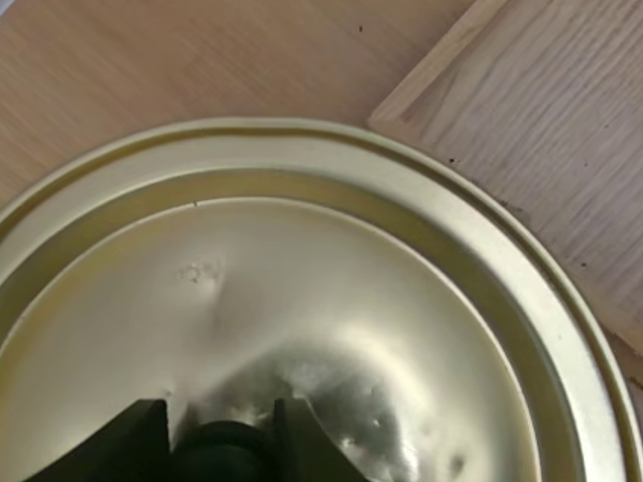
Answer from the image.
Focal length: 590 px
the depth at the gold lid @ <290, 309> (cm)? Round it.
approx. 14 centimeters
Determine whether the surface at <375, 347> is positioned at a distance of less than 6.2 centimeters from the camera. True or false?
false
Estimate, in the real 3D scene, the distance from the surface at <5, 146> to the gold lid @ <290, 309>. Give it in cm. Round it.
approx. 16 centimeters
